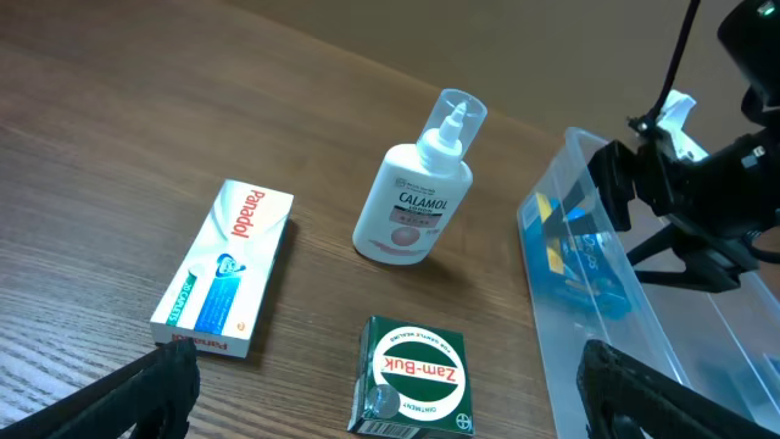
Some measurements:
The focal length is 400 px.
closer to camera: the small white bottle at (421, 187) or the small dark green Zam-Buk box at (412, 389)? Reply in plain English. Between the small white bottle at (421, 187) and the small dark green Zam-Buk box at (412, 389), the one more in the foreground is the small dark green Zam-Buk box.
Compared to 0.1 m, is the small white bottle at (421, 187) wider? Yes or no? No
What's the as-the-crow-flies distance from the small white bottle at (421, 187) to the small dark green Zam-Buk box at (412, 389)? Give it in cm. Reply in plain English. Taking depth into account, the small white bottle at (421, 187) and the small dark green Zam-Buk box at (412, 389) are 12.0 cm apart.
